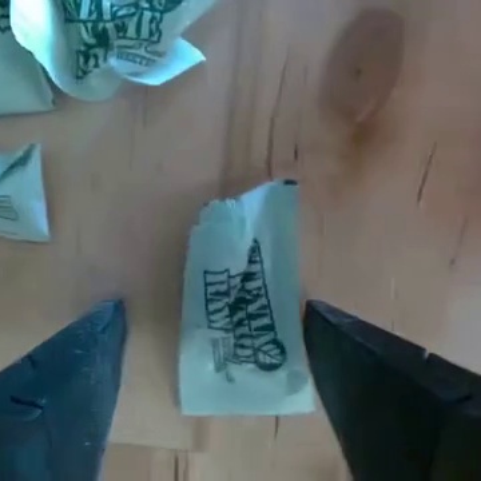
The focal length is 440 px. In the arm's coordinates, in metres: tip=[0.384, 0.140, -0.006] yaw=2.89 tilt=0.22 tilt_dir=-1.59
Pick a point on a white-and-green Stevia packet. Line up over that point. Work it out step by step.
White-and-green Stevia packet: at (243, 356)
Where the gripper would land: (218, 315)
Gap right in the picture ≈ 0.006 m
Gap up in the picture ≈ -0.010 m
Picture right, in the arm's axes = (cos(yaw), sin(yaw)) = (cos(2.89), sin(2.89)) = (-0.969, 0.249)
Picture up, in the arm's axes = (-sin(yaw), cos(yaw)) = (-0.249, -0.969)
Move = gap right × picture right + gap up × picture up = 0.006 × (-0.969, 0.249) + (-0.010) × (-0.249, -0.969) = (-0.003, 0.011) m
Target = tip + move = (0.384, 0.140) + (-0.003, 0.011) = (0.381, 0.151) m
Distance to move = √((-0.003)² + 0.011²) = 0.011 m
Lined up before the move (within 0.02 m)? 0.011 < 0.02, so yes
